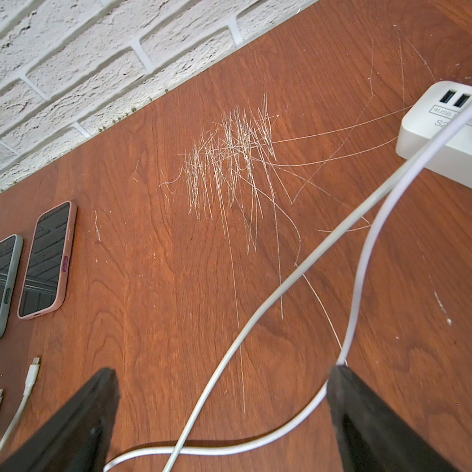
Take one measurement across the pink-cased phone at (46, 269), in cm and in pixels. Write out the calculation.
Real span: about 15.8 cm
Edge pixels: (39, 316), (57, 206)
Span in pixels = sqrt((57 - 39)^2 + (316 - 206)^2) = 111 px
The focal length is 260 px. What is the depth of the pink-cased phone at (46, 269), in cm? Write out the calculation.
Distance from the camera = focal length * real span / span in pixels = 260 * 15.8 / 111 = 37.0 cm
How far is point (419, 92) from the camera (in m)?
0.252
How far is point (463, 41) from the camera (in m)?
0.256
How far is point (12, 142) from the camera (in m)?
0.488
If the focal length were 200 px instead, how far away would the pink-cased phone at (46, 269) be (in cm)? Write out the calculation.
Distance from the camera = focal length * real span / span in pixels = 200 * 15.8 / 111 = 28.5 cm
